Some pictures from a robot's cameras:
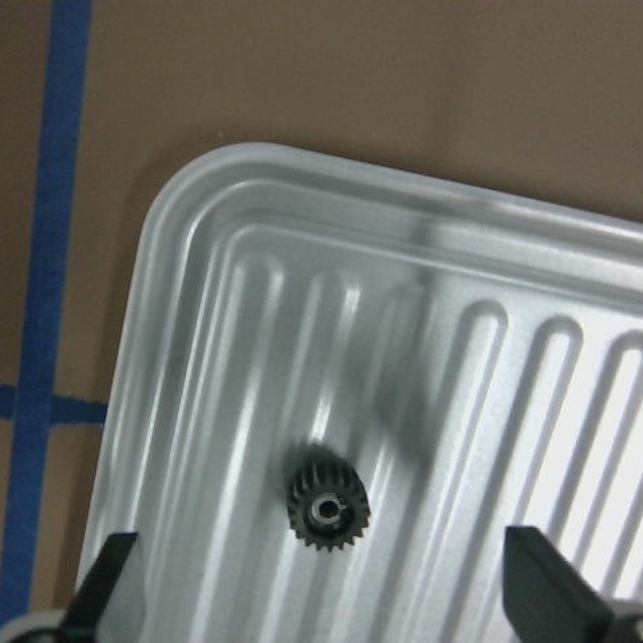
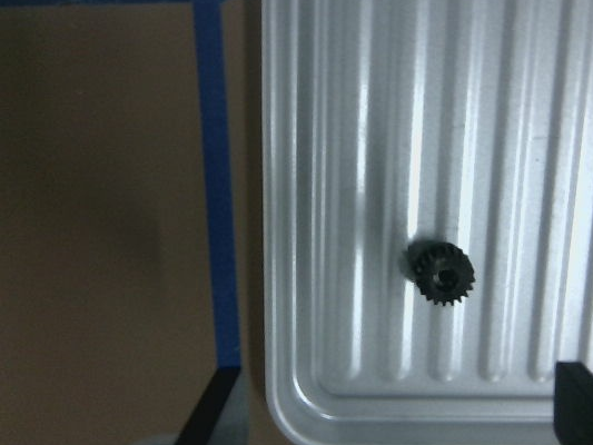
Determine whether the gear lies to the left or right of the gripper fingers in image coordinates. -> right
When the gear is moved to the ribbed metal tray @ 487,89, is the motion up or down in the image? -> up
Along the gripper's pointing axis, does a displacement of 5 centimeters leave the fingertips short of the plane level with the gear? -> no
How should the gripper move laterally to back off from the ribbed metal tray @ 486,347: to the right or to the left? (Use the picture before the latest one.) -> left
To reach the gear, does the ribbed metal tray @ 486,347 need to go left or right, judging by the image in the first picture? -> left
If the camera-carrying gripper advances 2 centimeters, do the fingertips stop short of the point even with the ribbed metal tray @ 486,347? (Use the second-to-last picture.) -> no
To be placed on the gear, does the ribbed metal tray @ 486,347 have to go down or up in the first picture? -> down
